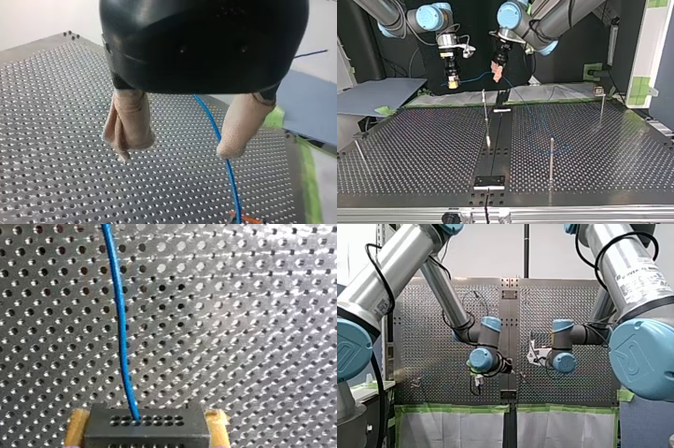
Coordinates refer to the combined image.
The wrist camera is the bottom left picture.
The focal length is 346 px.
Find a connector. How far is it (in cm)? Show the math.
Position in the image: (145, 426)
Edges: (82, 432), (208, 432)
Span in pixels = 208 − 82 = 126 px
Physical span ≈ 4.1 cm
Depth = focal length × physical span ÷ span in pixels = 346 × 4.1 ÷ 126 = 11.3 cm
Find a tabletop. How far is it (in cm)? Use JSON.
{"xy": [289, 340], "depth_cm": 38.6}
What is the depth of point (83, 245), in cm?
34.5
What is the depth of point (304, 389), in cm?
40.7
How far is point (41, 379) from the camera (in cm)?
39.6
